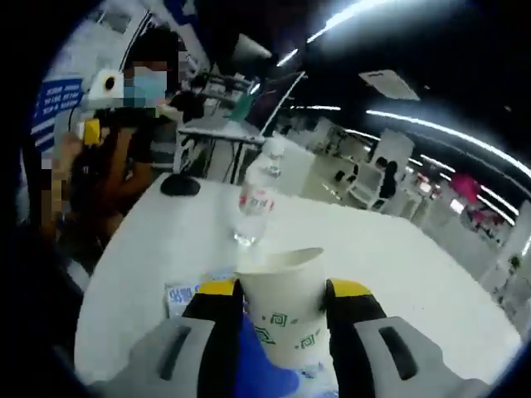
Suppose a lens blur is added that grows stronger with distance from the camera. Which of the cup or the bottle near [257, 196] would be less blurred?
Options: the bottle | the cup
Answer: the cup
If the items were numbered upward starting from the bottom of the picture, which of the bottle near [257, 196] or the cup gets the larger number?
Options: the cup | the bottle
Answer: the bottle
